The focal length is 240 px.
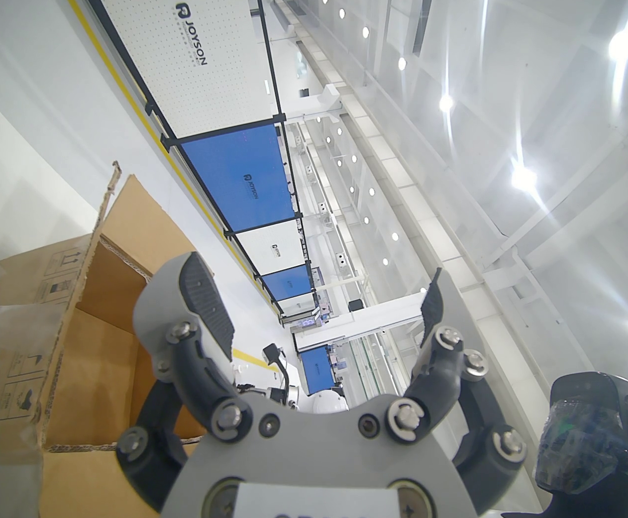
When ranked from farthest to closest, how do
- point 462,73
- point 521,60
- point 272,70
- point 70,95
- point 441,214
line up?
point 441,214, point 462,73, point 521,60, point 272,70, point 70,95

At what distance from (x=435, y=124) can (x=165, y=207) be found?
565.6 cm

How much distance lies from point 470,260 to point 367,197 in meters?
3.915

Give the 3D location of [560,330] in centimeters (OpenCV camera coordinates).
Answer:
(431.0, 126.0, 373.8)

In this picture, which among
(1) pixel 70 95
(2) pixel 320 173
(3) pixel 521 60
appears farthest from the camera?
(2) pixel 320 173

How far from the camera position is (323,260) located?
739.9 cm

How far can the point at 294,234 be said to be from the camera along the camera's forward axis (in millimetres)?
3806

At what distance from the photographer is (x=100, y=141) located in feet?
4.569

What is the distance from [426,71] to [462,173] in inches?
92.59

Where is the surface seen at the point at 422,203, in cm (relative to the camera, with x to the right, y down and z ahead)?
(280.8, -142.8, 601.5)

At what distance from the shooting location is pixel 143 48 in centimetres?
163.6

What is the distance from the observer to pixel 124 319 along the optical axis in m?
0.466

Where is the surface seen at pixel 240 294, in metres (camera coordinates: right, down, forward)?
(-1.051, 0.516, 3.412)

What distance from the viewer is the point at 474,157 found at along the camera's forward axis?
4.478m

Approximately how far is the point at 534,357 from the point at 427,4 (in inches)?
287.90

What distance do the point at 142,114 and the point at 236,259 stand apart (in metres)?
2.123

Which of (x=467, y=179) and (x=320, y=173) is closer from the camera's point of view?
(x=467, y=179)

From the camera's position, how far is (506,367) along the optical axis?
4.297m

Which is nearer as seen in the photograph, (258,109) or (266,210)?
(258,109)

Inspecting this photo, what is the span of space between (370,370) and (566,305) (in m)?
5.062

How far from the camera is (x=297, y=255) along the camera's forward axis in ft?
14.028

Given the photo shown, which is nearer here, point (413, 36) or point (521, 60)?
point (521, 60)

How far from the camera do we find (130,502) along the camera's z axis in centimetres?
22.5
